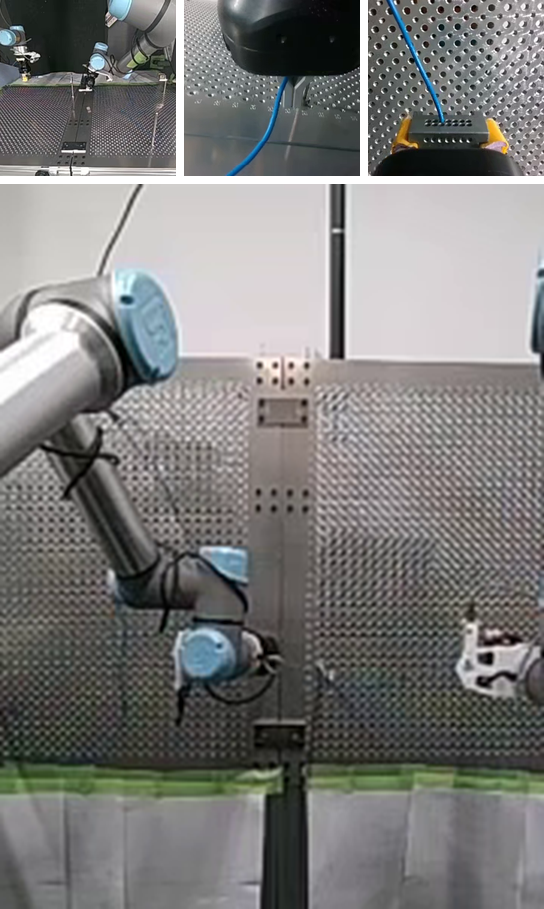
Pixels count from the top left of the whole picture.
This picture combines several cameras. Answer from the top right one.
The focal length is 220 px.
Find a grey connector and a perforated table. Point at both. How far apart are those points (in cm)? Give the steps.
Grey connector: pixel (448, 127), depth ≈ 11.6 cm
Perforated table: pixel (526, 73), depth ≈ 29.5 cm
Difference across the image ≈ 11.6 cm
Depth difference = 29.5 - 11.6 = 17.9 cm
Distance = √(difference across the image² + depth difference²) = √(11.6² + 17.9²) = 21.3 cm
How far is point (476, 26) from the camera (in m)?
0.274
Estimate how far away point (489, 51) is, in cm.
28.3
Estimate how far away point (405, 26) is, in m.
0.272
